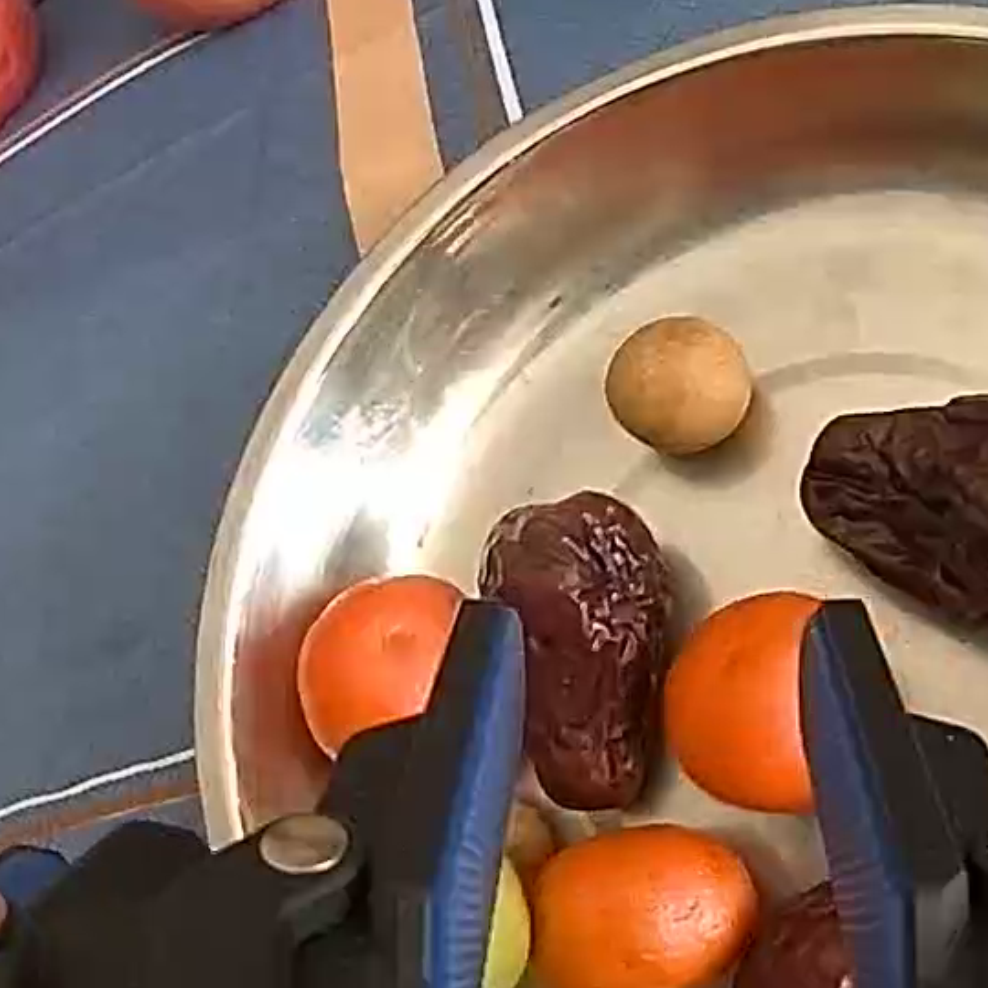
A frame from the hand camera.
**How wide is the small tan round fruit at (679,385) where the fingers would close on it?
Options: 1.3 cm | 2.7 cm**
2.7 cm

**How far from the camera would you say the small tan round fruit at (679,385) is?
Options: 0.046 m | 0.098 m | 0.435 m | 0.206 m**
0.206 m

